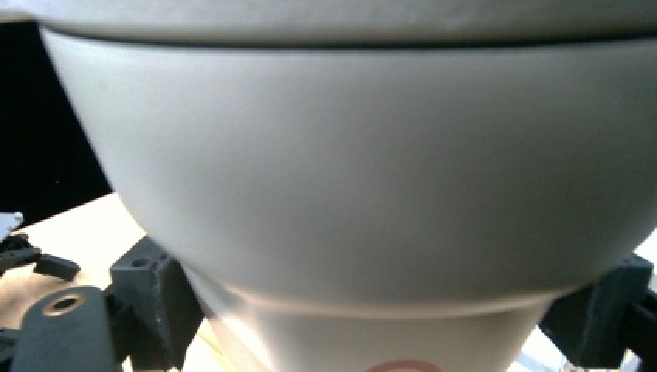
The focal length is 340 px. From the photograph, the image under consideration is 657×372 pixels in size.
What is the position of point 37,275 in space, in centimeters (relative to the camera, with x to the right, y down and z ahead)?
(-34.5, 10.6, 39.7)

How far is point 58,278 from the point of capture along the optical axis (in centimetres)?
39.3

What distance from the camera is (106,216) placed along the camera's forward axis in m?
0.49

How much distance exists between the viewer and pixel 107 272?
40.1cm

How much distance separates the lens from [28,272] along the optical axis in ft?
1.32

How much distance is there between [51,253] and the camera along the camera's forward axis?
0.43 meters

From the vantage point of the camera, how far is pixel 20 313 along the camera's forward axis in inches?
13.88

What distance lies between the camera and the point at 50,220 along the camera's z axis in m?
0.48

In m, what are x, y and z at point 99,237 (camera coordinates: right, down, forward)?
(-0.308, 0.071, 0.452)

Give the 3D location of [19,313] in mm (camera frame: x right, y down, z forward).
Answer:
(-324, 135, 353)

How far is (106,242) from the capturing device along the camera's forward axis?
17.49 inches

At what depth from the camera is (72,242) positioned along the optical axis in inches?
17.50
